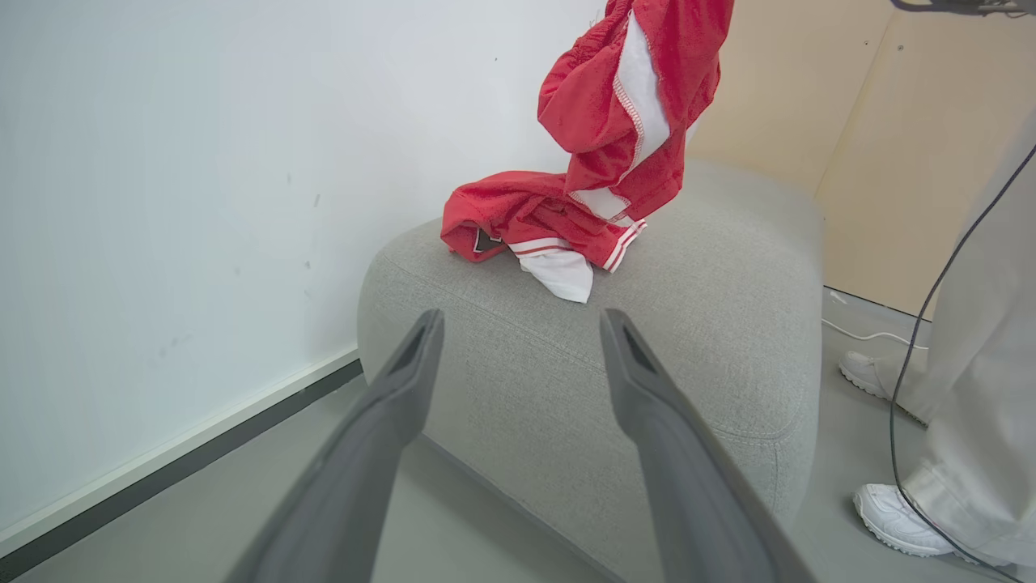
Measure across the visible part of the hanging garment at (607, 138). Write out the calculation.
True size ≈ 15.6 cm
Edges: (541, 86), (677, 193)
Size in the image = √((677 - 541)² + (193 - 86)²) = 173 px
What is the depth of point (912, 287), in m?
1.284
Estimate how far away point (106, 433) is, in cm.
42.3
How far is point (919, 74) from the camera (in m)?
1.049
